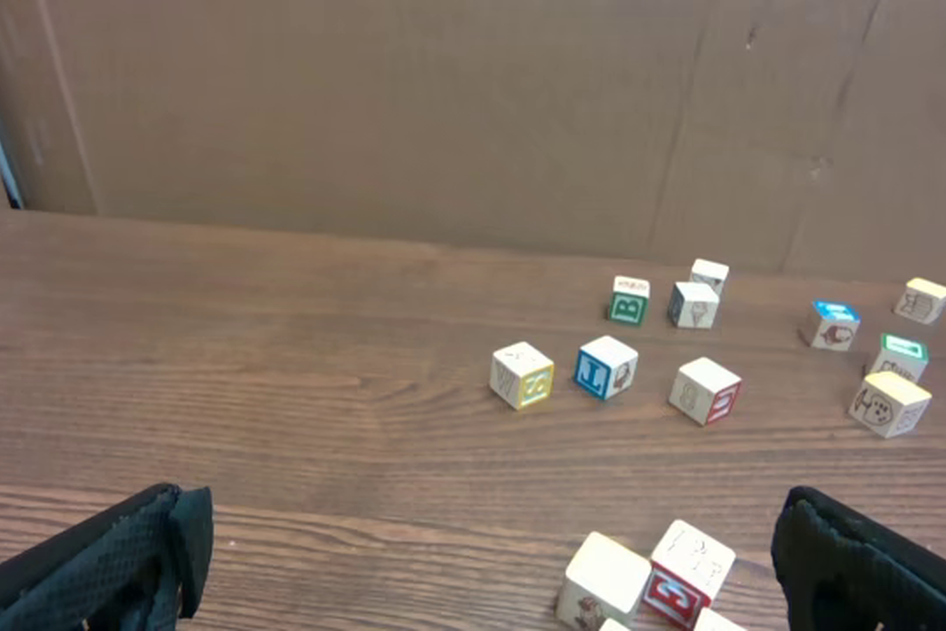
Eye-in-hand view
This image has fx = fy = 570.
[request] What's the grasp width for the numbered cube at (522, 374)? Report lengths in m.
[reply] 0.041 meters
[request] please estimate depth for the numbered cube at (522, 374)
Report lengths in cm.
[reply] 37.3 centimeters
